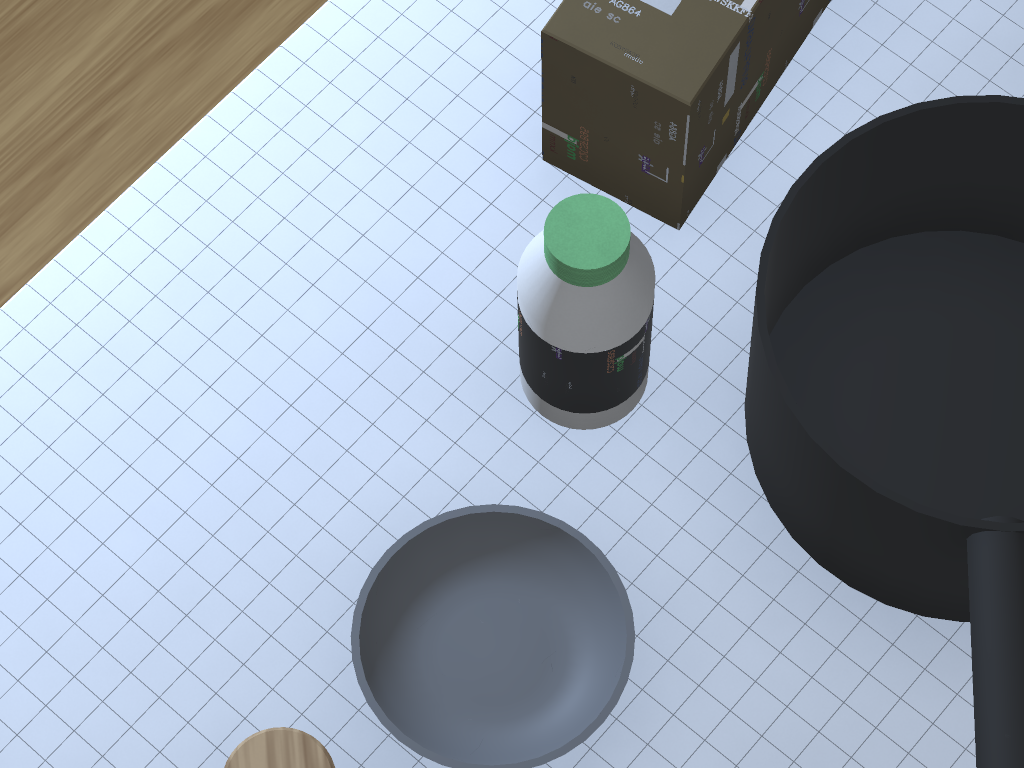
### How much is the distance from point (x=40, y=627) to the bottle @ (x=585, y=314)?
~234 millimeters

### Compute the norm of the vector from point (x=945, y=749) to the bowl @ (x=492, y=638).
~168 millimeters

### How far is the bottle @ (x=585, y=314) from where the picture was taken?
~866 millimeters

